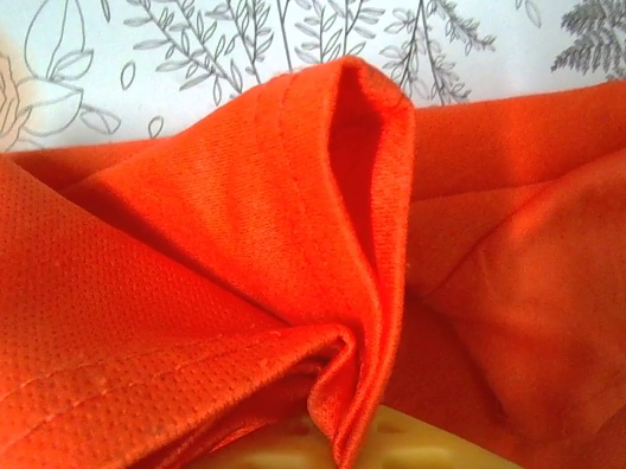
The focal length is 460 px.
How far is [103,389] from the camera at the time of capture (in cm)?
5.9

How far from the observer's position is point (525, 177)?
0.137m

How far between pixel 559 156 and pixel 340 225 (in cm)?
10.5

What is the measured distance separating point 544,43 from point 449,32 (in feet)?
0.110

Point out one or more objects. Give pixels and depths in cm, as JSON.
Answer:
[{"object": "shirt", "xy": [190, 301], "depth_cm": 8.4}]

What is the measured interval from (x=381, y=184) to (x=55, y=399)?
0.050m

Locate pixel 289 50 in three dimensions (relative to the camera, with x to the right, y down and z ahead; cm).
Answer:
(-0.7, -5.4, 13.8)

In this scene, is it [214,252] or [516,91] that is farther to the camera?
[516,91]

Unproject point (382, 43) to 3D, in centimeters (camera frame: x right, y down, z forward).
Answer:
(2.1, -5.8, 14.2)

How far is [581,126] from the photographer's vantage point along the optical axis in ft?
0.459

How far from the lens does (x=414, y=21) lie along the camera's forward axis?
0.471 feet

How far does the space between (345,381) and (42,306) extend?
48 mm

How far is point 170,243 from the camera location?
98 mm

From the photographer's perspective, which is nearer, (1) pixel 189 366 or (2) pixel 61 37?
(1) pixel 189 366

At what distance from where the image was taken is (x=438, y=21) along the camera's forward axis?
0.145 m

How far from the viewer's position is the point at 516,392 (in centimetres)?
12.3

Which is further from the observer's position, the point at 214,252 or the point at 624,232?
the point at 624,232

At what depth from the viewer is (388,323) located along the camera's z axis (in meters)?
0.062
